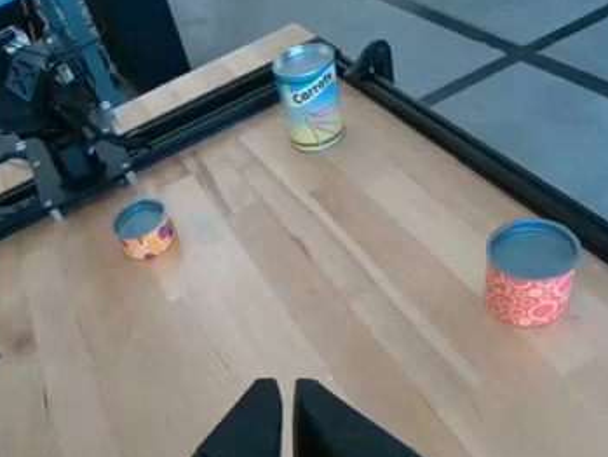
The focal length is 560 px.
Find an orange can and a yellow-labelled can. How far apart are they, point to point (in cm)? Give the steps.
Orange can: pixel (530, 274), depth ≈ 40.8 cm
Yellow-labelled can: pixel (309, 95), depth ≈ 61.2 cm
Gap in the image plane ≈ 24.6 cm
Depth gap = 61.2 − 40.8 = 20.4 cm
Straight-line distance = √(gap in the image plane² + depth gap²) = √(24.6² + 20.4²) = 32.0 cm
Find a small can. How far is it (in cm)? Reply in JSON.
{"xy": [141, 229], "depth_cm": 60.8}
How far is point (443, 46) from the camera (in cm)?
237.2
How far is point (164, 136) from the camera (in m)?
0.753
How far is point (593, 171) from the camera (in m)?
1.688
